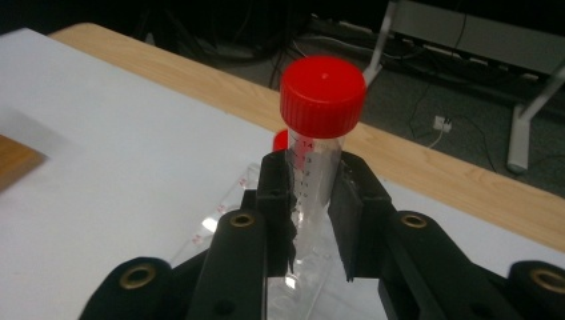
**Along the viewing direction, how far away is point x=28, y=152? I need it in cm.**
27.7 cm

**Tell me how far into the scene point x=63, y=299 sits, measured from the camera. I need it in cm.**
20.8 cm

**camera-to-point x=437, y=62 minus camera-to-point x=532, y=68? I need it in cm.**
48.2 cm

**From the camera, how far is point x=93, y=136? I need it in cm.**
31.8 cm

**Find the depth of point x=265, y=140. I need it in cm.**
32.9 cm

**What's the range from the camera to point x=245, y=102? I need it in cm.**
40.6 cm

**how far is point x=245, y=102 from point x=93, y=136 in real life
I need it in cm.**
18.8 cm

**how far is it point x=28, y=152 to point x=265, y=140
I need it in cm.**
23.2 cm

